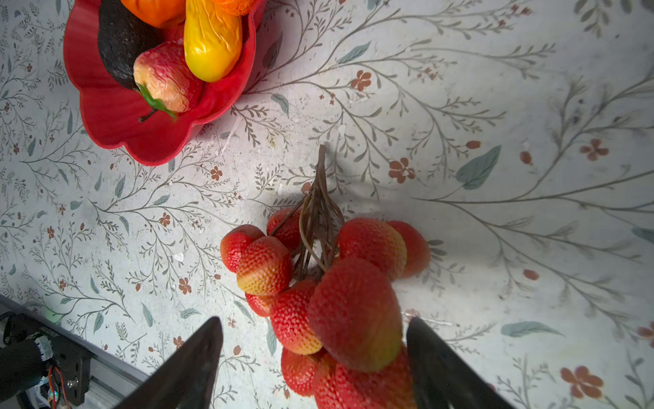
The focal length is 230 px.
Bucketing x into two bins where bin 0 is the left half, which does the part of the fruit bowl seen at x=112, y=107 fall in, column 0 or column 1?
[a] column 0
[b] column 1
a
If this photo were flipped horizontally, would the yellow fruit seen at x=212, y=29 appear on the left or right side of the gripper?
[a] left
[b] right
b
